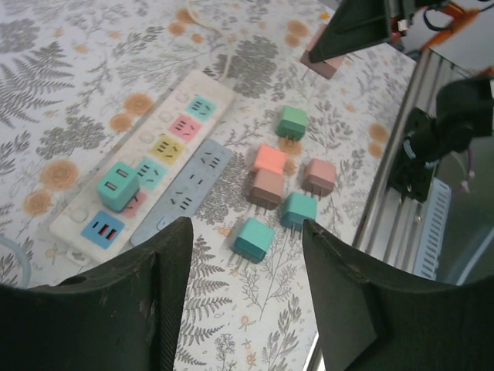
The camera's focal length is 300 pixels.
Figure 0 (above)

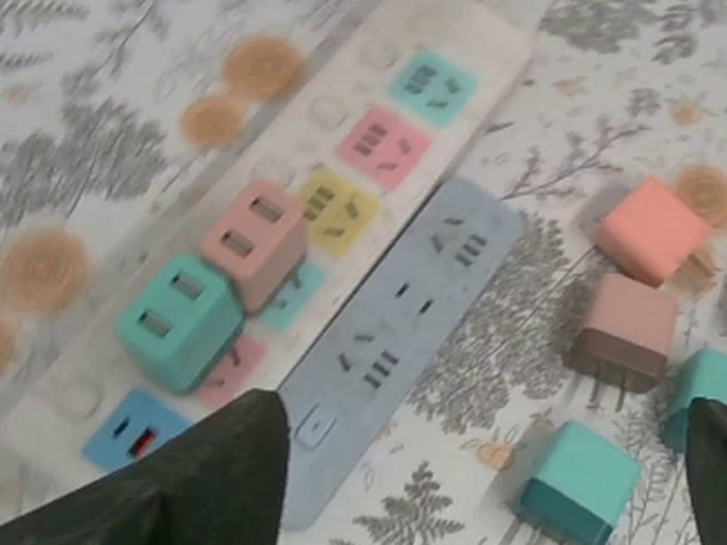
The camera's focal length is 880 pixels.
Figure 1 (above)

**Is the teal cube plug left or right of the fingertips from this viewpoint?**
right

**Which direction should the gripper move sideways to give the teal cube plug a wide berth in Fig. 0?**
right

